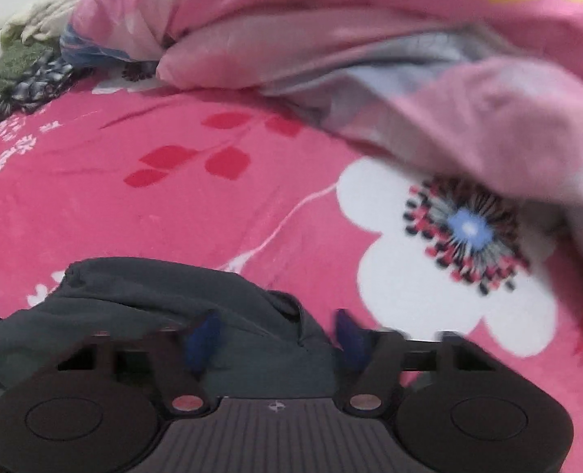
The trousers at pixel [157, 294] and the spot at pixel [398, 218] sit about 195 mm from each other.
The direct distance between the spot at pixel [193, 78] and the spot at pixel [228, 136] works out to 117 mm.
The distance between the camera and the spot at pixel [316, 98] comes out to 310 mm.
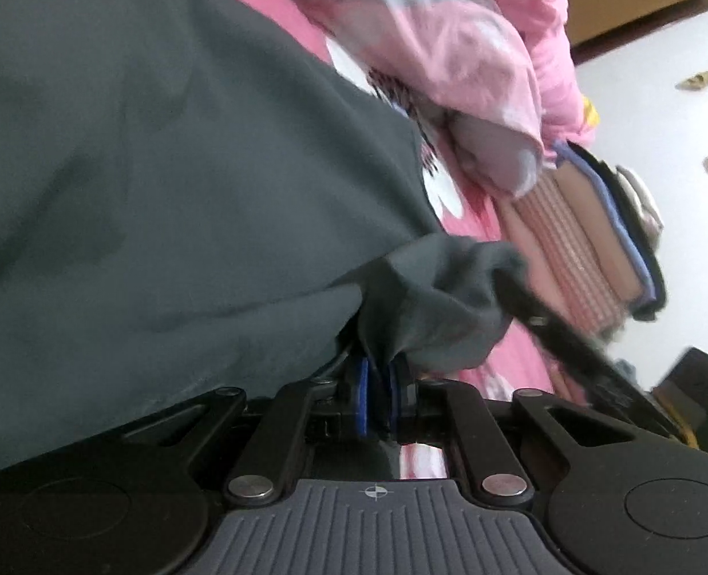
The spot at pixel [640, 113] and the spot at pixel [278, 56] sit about 1957 mm from each other.
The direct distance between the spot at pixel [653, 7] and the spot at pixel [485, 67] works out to 2113 mm.
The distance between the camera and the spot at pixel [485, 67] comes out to 392 mm.
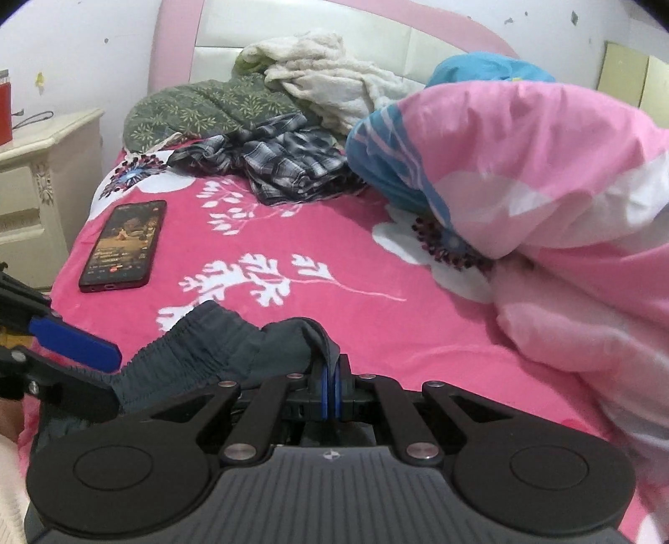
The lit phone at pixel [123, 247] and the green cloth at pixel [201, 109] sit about 438 mm from each other.
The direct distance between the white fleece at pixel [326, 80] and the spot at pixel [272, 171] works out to 307 mm.
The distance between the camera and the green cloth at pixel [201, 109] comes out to 542 mm.
